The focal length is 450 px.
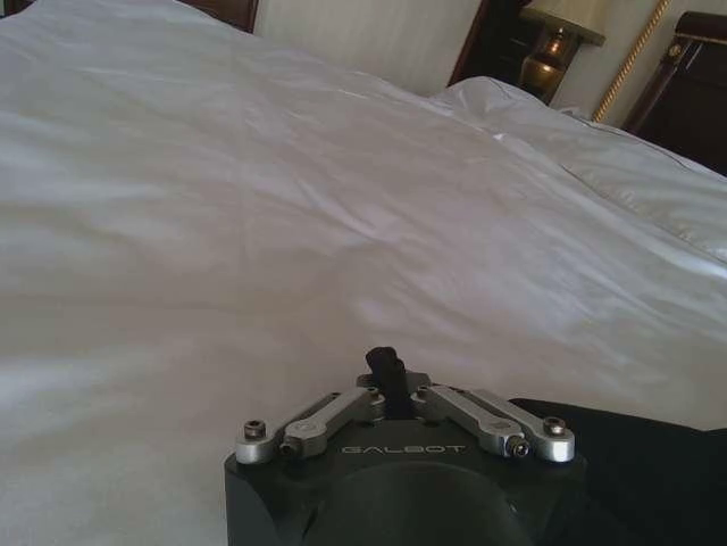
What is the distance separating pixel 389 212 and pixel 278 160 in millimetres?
117

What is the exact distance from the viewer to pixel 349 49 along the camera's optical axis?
3142 mm

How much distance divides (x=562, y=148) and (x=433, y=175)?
0.631 meters

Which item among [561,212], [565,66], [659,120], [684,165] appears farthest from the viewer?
[565,66]

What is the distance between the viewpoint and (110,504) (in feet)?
0.437

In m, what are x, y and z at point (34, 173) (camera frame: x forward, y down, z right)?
(0.275, -0.066, -0.205)

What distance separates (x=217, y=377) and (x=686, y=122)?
2.208 metres

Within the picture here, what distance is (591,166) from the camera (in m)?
0.988

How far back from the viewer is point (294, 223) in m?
0.340

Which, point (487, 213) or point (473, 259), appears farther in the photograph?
point (487, 213)

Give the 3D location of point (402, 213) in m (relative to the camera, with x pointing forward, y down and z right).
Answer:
(0.450, -0.067, 0.037)

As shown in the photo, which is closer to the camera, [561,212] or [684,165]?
[561,212]

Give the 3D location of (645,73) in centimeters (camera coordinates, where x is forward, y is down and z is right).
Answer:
(200.7, -93.4, 126.4)

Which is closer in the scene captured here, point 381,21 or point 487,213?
point 487,213

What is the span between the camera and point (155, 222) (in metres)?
0.275

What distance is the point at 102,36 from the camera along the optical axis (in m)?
0.643

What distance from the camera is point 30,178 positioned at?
271 mm

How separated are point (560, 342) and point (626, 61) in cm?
230.6

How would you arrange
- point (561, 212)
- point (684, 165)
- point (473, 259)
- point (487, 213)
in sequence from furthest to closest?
point (684, 165) → point (561, 212) → point (487, 213) → point (473, 259)

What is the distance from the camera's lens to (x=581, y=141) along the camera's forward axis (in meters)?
1.045

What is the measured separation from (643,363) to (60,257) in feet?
1.437

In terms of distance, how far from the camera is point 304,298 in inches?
10.47

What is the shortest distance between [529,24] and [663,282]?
10.578 ft
